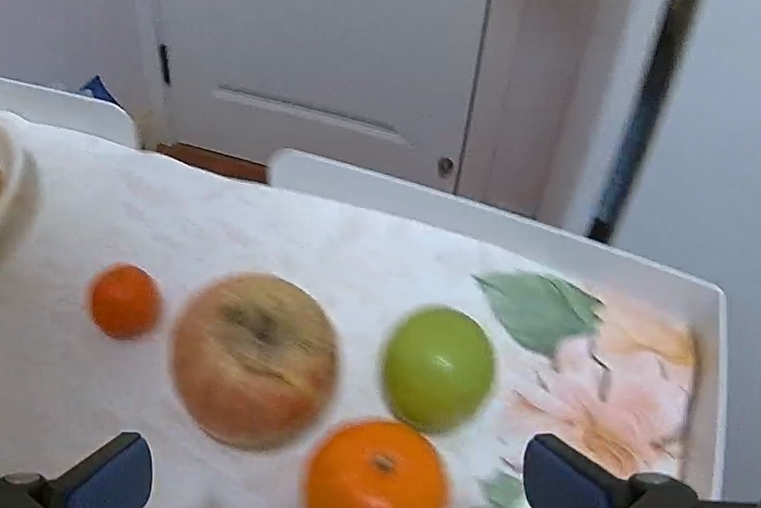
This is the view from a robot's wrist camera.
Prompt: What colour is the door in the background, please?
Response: White or pale grey

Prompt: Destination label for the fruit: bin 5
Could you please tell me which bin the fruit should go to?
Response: Bin 5

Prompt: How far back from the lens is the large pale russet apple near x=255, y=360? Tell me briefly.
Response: Looks like 24.3 centimetres.

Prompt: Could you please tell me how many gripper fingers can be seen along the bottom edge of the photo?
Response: Two gripper fingers can be seen.

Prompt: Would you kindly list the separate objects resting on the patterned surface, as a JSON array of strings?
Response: ["small orange round fruit", "large red and yellow apple", "green round fruit", "larger orange citrus fruit", "pale bowl-like object partly in view"]

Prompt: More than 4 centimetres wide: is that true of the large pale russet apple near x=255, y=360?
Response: yes

